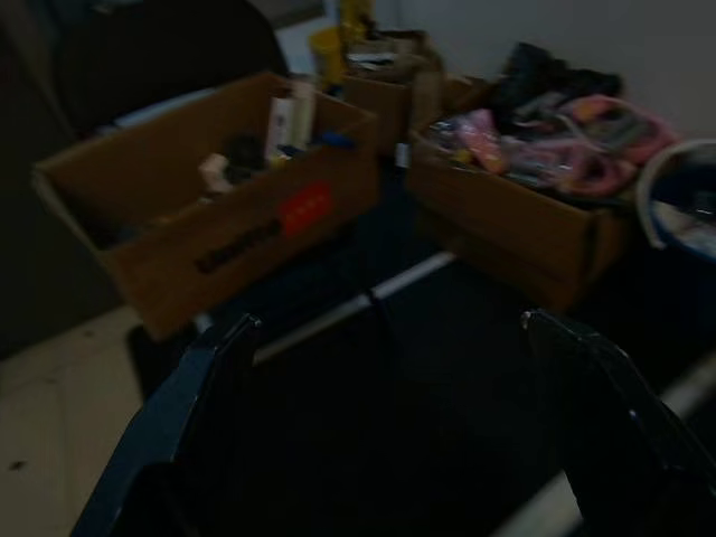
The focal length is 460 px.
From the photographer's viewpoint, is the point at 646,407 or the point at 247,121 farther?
the point at 247,121

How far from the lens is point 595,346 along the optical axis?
84 millimetres

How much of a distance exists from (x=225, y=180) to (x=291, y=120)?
17.6 cm

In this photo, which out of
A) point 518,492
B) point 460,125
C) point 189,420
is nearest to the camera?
point 189,420

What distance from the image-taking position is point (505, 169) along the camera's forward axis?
1.039 metres

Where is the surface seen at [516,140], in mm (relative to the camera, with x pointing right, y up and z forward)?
(375, 307, 1102)

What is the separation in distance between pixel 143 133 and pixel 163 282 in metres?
0.364

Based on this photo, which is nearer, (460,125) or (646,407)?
(646,407)

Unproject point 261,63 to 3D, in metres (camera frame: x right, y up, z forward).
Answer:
(-0.207, 0.424, 0.947)

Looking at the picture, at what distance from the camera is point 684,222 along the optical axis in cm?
98.9

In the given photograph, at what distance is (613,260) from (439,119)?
555 mm

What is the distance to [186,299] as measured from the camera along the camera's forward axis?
710 millimetres

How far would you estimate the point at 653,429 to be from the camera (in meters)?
0.069

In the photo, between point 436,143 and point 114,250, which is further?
point 436,143

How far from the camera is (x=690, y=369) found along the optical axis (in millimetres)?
983

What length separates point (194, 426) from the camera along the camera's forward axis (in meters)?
0.070

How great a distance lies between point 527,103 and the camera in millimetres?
1166

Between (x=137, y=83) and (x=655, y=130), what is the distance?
1084mm

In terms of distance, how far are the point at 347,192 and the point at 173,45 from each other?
0.461m

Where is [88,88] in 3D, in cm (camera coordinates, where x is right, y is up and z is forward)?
(-52.2, 34.3, 87.5)

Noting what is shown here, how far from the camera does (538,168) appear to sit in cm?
100.0

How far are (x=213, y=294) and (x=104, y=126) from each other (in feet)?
1.477

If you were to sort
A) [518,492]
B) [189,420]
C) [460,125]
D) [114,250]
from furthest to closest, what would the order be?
1. [460,125]
2. [518,492]
3. [114,250]
4. [189,420]
